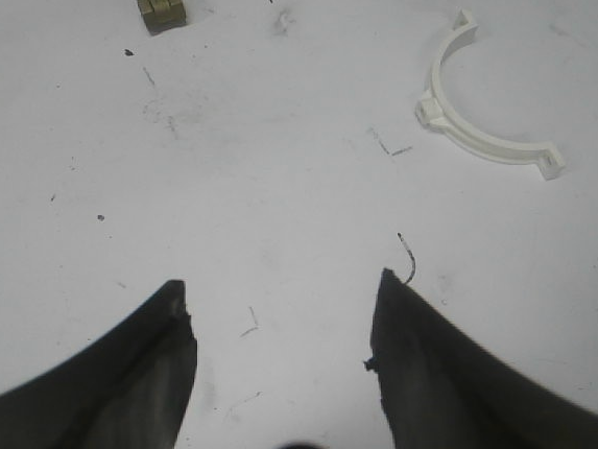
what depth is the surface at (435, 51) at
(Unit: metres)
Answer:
Approximately 0.408 metres.
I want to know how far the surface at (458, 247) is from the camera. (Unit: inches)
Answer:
Approximately 13.5 inches.
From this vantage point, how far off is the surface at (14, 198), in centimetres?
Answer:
Approximately 35.3 centimetres.
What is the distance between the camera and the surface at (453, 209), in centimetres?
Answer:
Approximately 35.4 centimetres.
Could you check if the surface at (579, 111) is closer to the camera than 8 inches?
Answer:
No.
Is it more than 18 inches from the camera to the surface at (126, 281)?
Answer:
No.
